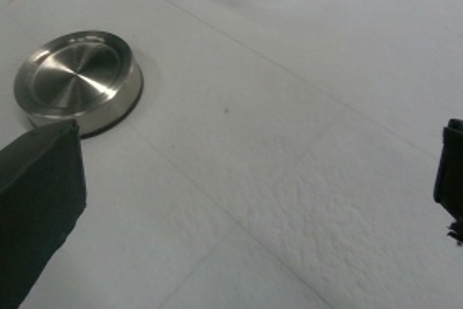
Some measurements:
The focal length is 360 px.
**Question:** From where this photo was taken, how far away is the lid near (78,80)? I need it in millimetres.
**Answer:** 209 millimetres

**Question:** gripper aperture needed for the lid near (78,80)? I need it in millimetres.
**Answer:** 67 millimetres

